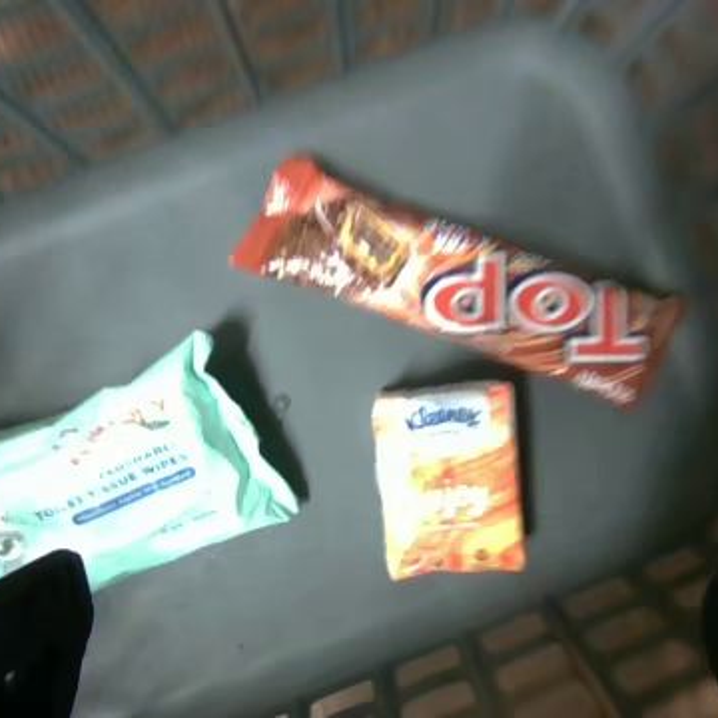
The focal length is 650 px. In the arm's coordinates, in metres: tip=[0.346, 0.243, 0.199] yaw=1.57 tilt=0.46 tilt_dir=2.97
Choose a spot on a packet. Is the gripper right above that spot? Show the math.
Packet: at (128, 481)
Where the gripper would land: (354, 440)
Offset right in the picture ≈ -0.085 m
Offset up in the picture ≈ -0.013 m
Picture right, in the arm's axes = (cos(yaw), sin(yaw)) = (cos(1.57), sin(1.57)) = (0.001, 1.000)
Picture up, in the arm's axes = (-sin(yaw), cos(yaw)) = (-1.000, 0.001)
Move = offset right * picture right + offset up * picture up = -0.085 * (0.001, 1.000) + (-0.013) * (-1.000, 0.001) = (0.013, -0.085) m
Goal = tip + move = (0.346, 0.243) + (0.013, -0.085) = (0.359, 0.158) m
Length of the move = sqrt(0.013^2 + (-0.085)^2) = 0.086 m
Lined up (within 0.02 m)? 0.086 >= 0.02, so no
